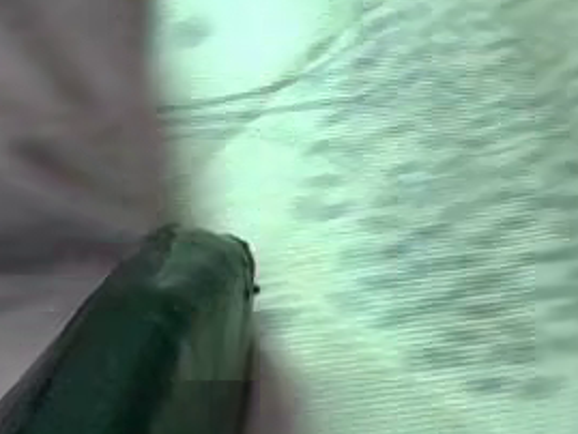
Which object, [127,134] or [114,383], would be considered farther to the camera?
[127,134]

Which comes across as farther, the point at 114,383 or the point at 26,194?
the point at 26,194

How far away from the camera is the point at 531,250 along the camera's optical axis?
13.9cm

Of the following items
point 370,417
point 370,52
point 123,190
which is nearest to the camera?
point 370,417

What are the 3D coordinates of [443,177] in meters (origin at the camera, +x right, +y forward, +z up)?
(0.027, 0.148, 0.007)

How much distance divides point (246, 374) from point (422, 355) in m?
0.03

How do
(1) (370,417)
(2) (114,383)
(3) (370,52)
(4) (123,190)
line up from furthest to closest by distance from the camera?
(3) (370,52) > (4) (123,190) > (1) (370,417) > (2) (114,383)

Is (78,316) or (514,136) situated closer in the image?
(78,316)

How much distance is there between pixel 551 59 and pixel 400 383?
2.94 inches

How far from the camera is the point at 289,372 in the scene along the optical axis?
12.6 centimetres

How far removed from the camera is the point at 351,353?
129 mm

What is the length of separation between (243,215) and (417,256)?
29mm

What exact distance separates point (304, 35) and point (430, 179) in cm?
4.1

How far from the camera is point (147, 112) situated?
0.510 ft

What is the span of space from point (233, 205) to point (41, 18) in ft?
0.17

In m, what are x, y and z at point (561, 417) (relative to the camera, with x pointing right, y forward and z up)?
(0.039, 0.123, -0.029)

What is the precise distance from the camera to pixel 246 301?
107mm

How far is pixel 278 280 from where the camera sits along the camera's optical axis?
0.14 m

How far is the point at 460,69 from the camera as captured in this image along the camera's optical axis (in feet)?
0.53

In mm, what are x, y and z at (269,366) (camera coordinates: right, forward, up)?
(-2, 127, -21)

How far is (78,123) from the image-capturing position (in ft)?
0.49

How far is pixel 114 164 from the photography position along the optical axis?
0.481ft

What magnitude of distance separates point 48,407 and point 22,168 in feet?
0.27
